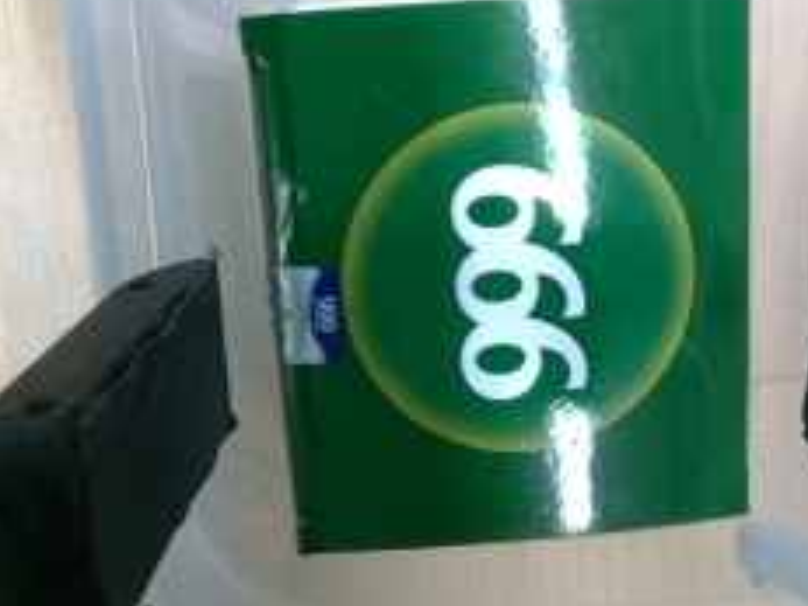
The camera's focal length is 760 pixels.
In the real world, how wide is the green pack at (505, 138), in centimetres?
7.1
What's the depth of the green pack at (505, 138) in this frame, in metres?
0.113
